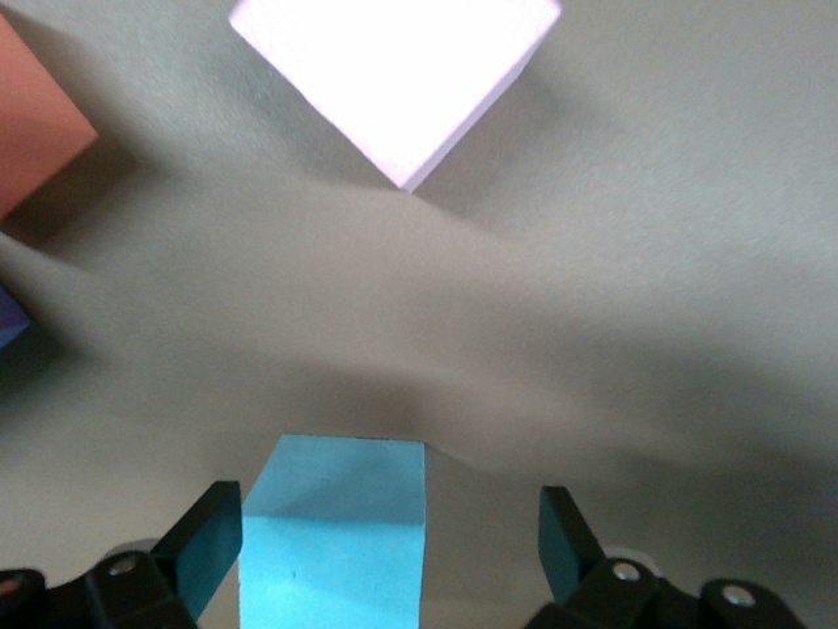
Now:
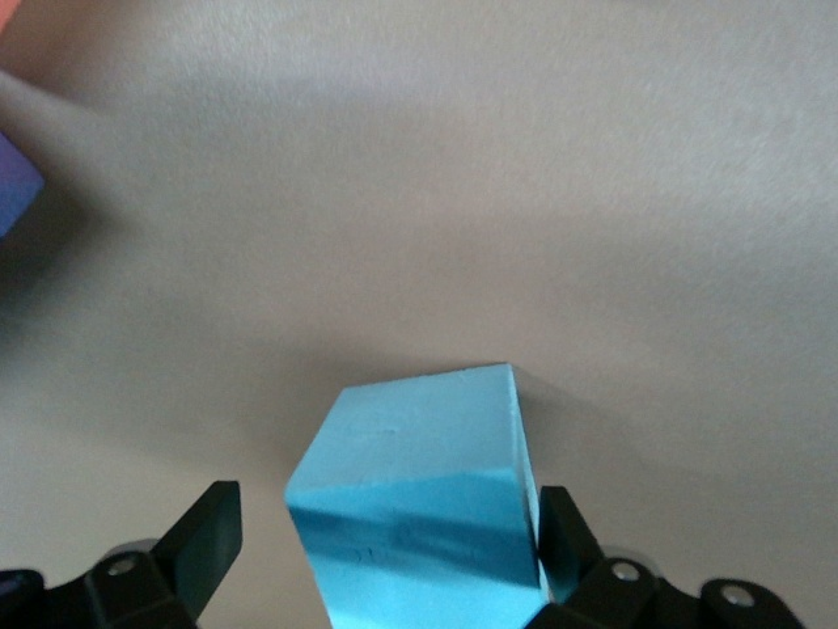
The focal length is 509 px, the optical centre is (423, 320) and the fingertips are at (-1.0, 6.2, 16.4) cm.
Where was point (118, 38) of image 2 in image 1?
[114, 220]
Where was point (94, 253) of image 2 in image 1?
[68, 381]
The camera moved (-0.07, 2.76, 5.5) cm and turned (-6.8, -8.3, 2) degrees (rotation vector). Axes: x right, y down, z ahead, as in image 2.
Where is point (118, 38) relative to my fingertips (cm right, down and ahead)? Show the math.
Same point in image 1: (114, 220)
Lens distortion: small
Without the rotation = (114, 220) rotated by (6.8, 8.3, -2) degrees = (196, 175)
Disparity in y = 175 - 38 = 137 px
Pixels from centre = 175 - 320 = -145 px
Depth = (focal length × move down - pixels from centre × move ahead) / disparity = (509 × 2.76 - (-145) × 5.5) / 137 = (1404.84 - (-797.5)) / 137 = 2202.34 / 137 = 16.1 cm
Right of the camera ≈ -9.8 cm
Down from the camera ≈ -9.0 cm
Offset = (right, down, depth) - fingertips = (-9.8, -9.0, 16.1) - (-1.0, 6.2, 16.4) = (-8.8, -15.2, -0.3) cm
Between the fingers? no
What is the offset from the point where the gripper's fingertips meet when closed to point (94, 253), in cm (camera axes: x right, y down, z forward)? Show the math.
Same point in image 1: (68, 381)
Lens distortion: small
Without the rotation = (68, 381) rotated by (6.8, 8.3, -2) degrees = (172, 328)
Disparity in x = 172 - 94 = 78 px
Pixels from centre = 172 - 423 = -251 px
Depth = (focal length × move right - pixels from centre × move ahead) / disparity = (509 × (-0.07) - (-251) × 5.5) / 78 = (-35.63 - (-1380.5)) / 78 = 1344.87 / 78 = 17.2 cm
Right of the camera = (x - centre x) × depth / focal length = (94 - 423) × 17.2 / 509 = -11.1 cm
Down from the camera = (y - centre y) × depth / focal length = (253 - 320) × 17.2 / 509 = -2.3 cm
Offset = (right, down, depth) - fingertips = (-11.1, -2.3, 17.2) - (-1.0, 6.2, 16.4) = (-10.1, -8.5, 0.8) cm
Between the fingers? no
